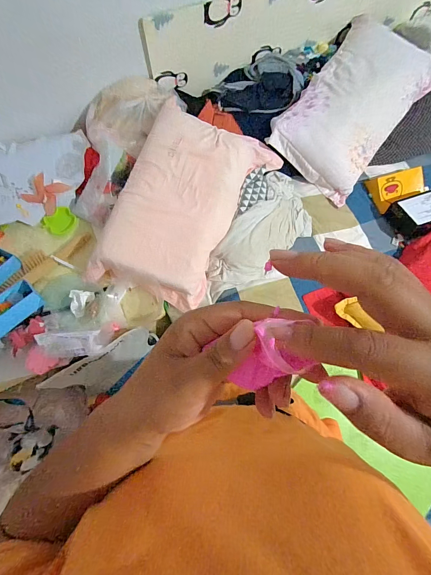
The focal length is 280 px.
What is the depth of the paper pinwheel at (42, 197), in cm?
96.4
